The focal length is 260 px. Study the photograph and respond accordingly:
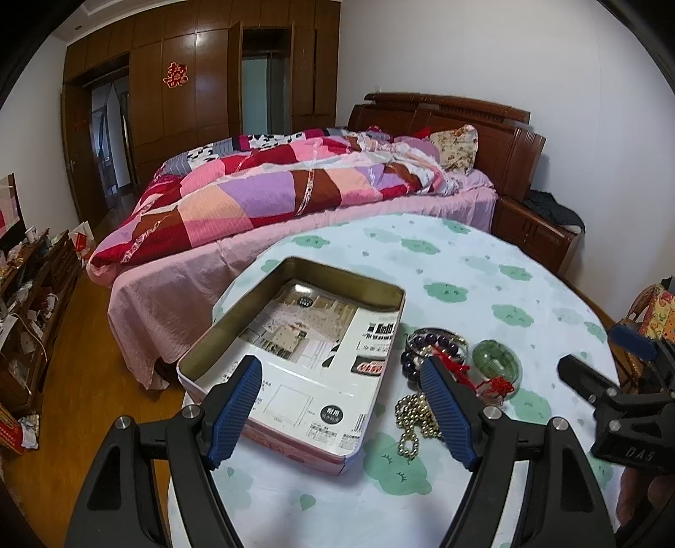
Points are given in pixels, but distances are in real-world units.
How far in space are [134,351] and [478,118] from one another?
2188 millimetres

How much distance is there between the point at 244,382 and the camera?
90 millimetres

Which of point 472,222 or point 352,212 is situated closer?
point 352,212

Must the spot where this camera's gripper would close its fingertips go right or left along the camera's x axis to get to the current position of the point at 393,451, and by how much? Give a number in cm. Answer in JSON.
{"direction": "right", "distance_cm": 4.3}

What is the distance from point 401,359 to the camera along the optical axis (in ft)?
0.81

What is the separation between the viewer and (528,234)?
1.13 m

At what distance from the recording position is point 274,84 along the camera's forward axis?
8.464ft

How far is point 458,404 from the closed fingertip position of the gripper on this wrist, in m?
0.07

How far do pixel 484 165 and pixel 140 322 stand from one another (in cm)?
190.4

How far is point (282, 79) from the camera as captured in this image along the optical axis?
7.695 ft

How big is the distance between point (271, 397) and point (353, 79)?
3396 mm

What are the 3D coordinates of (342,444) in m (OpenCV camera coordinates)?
(0.002, 0.118, 0.174)

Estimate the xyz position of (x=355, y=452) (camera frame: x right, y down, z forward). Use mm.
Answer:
(9, 97, 134)

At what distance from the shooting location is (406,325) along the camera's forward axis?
29.1 centimetres

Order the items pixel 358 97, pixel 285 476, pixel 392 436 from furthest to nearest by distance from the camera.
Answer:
pixel 358 97 > pixel 392 436 > pixel 285 476

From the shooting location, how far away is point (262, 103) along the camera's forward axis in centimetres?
289.8

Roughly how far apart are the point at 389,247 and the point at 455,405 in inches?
14.27

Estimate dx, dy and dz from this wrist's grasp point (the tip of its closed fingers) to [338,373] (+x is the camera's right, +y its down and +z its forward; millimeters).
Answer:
(-1, 42, 100)

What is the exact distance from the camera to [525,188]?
1.16m

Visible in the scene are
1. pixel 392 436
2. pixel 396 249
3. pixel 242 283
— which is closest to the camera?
pixel 392 436

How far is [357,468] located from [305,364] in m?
0.11

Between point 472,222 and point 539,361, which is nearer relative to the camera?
point 539,361

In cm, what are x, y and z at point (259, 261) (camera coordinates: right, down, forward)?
(-12.0, -4.3, 36.9)

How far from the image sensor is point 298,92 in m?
2.41

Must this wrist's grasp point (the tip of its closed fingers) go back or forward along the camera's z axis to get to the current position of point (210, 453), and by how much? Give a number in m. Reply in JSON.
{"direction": "back", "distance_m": 0.074}

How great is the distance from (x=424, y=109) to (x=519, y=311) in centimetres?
203.2

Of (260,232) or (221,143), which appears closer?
(260,232)
